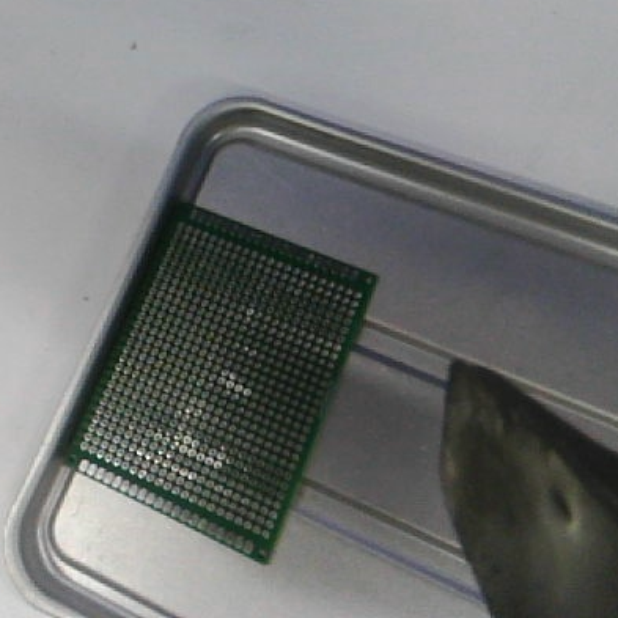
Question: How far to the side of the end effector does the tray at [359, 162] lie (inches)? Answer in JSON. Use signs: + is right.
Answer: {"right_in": 1.6}

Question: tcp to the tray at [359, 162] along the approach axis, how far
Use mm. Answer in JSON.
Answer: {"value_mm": 102}

